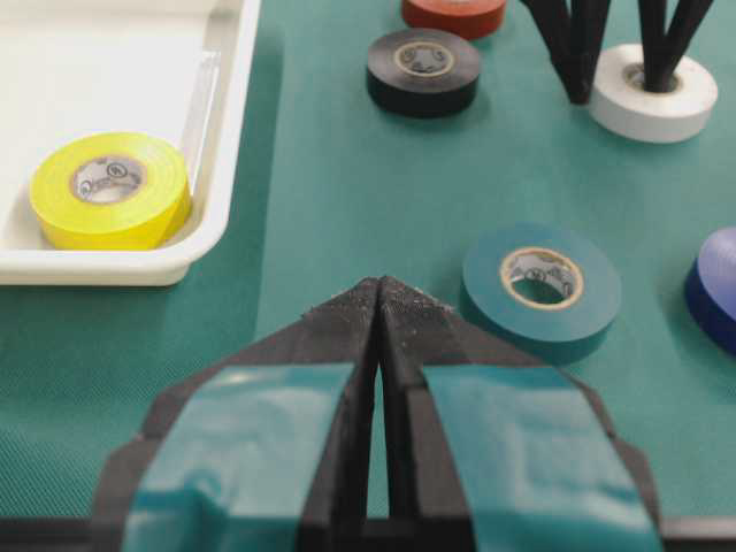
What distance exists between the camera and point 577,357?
31.7 centimetres

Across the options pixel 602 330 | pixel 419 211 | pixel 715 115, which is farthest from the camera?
pixel 715 115

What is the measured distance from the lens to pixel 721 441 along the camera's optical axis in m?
0.296

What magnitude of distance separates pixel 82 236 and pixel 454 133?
213 mm

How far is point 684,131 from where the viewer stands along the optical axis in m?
0.423

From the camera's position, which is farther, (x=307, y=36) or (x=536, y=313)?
(x=307, y=36)

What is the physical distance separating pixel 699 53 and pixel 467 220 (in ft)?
0.797

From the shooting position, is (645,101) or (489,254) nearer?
(489,254)

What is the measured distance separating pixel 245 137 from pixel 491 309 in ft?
0.591

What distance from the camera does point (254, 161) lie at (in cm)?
40.0

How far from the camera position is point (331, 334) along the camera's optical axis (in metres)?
0.116

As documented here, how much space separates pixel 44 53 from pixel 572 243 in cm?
34.5

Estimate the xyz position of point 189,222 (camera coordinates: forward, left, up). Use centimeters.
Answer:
(36.5, 8.3, 2.4)

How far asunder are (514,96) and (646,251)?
13.8cm

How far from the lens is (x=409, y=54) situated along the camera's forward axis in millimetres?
450

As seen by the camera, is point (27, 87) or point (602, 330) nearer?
point (602, 330)

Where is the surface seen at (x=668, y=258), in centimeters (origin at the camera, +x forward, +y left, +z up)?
(36.3, -15.6, 0.7)

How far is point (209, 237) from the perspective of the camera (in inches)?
12.32

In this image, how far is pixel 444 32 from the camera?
0.467m

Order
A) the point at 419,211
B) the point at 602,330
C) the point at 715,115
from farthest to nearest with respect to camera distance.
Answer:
the point at 715,115
the point at 419,211
the point at 602,330

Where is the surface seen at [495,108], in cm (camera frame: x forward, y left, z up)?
(44.2, -8.5, 9.8)

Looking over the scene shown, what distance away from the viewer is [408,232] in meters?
0.368

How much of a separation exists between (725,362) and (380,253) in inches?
6.42
